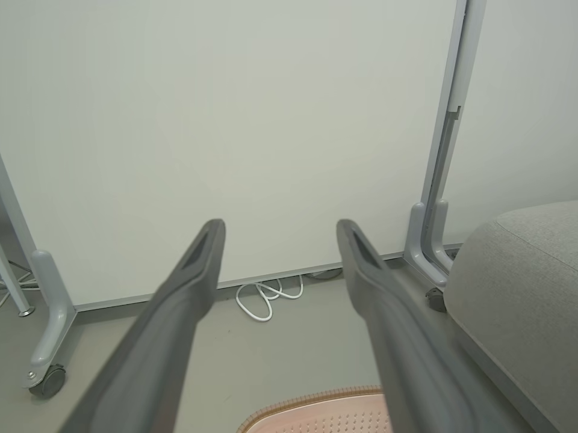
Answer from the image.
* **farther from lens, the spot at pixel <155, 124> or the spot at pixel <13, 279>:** The spot at pixel <13, 279>.
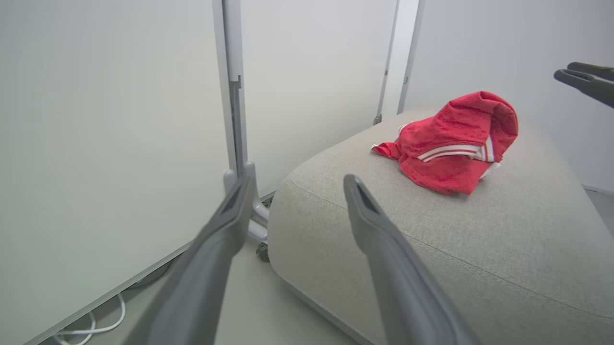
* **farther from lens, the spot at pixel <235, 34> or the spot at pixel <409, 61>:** The spot at pixel <409, 61>.
